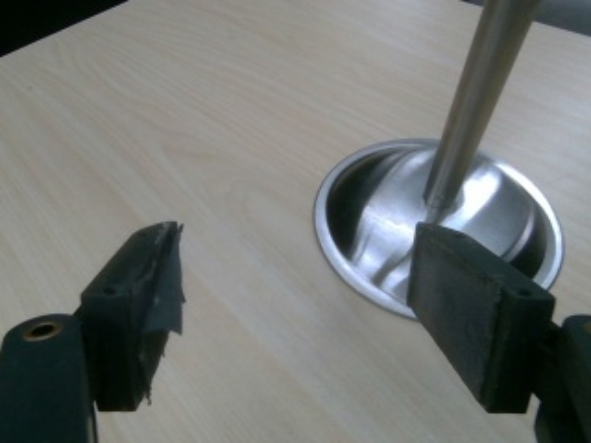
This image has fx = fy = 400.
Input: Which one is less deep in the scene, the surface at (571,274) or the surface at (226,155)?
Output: The surface at (571,274).
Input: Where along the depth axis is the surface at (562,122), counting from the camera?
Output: 31.8 centimetres.
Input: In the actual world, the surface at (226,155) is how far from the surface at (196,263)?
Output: 9.7 centimetres.
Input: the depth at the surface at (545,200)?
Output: 26.6 centimetres.
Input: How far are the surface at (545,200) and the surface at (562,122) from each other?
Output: 9.0 centimetres.
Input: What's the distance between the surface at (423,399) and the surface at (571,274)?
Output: 11.5 centimetres.
